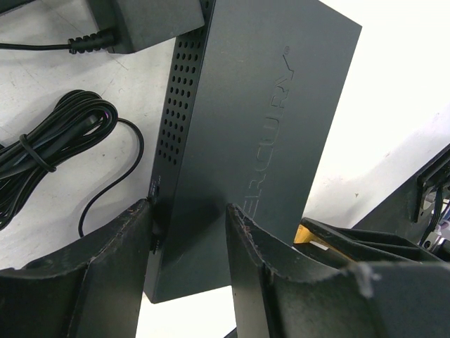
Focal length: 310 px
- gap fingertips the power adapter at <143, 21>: 8.4 centimetres
